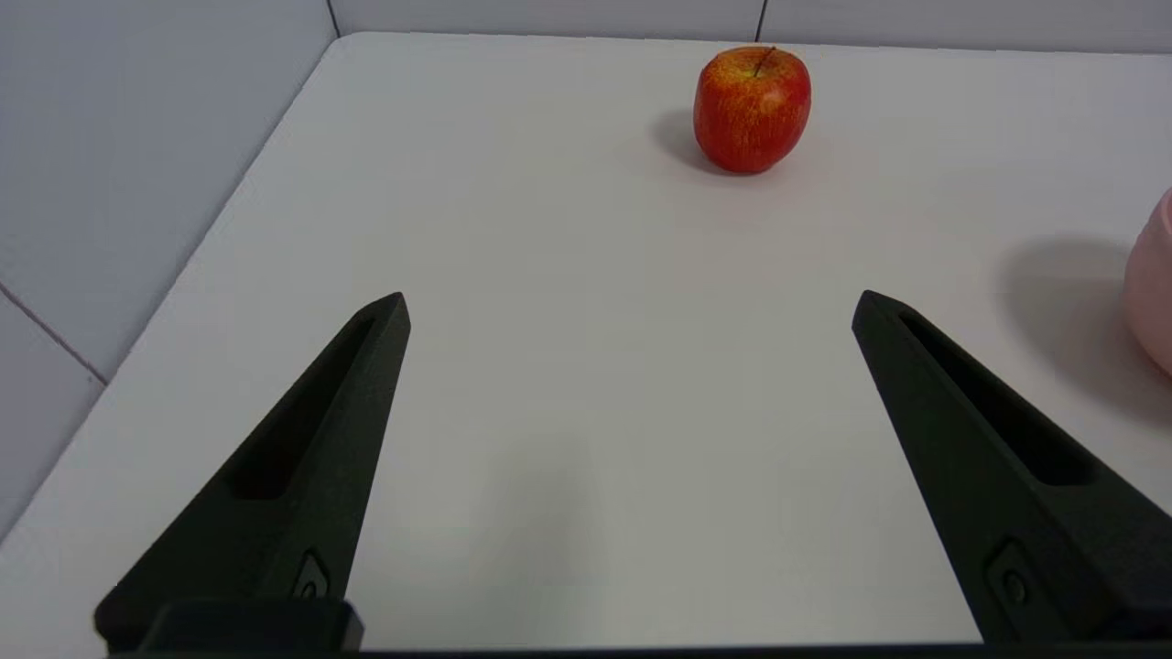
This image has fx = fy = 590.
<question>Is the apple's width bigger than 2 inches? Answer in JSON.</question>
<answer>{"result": true}</answer>
